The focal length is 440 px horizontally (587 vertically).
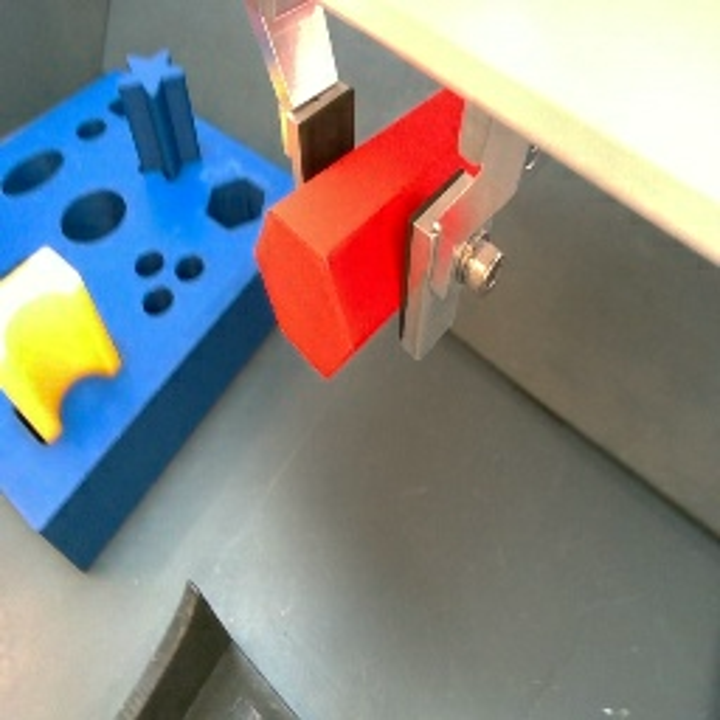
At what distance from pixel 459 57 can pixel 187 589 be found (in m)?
0.168

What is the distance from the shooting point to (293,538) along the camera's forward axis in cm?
25.6

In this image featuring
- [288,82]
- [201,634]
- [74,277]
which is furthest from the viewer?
[74,277]

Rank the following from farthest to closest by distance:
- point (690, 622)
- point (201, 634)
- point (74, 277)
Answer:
point (690, 622)
point (74, 277)
point (201, 634)

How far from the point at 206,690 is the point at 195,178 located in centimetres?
25.1

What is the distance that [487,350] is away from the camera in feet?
1.017

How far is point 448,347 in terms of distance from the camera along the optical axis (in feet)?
1.058

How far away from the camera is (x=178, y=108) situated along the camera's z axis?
0.304 metres

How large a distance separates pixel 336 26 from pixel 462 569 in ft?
1.018

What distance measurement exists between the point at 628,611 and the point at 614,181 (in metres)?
0.251

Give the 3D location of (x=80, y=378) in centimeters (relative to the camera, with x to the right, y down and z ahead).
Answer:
(-15.0, 0.8, 24.0)

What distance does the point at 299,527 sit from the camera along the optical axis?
259 millimetres

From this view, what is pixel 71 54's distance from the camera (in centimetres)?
44.0

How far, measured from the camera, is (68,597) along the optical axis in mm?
237

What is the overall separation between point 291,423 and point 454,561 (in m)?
0.120

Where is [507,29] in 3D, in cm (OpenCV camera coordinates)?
(2.4, -3.9, 6.8)

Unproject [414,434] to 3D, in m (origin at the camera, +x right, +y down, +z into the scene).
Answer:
(0.041, 0.037, 0.289)

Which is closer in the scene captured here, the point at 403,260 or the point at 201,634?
the point at 403,260

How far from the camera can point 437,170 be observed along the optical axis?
12.7 cm

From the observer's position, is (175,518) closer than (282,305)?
No

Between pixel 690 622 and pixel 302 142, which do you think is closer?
pixel 302 142

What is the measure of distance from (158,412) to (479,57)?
22.9 centimetres

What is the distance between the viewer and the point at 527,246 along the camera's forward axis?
0.958ft
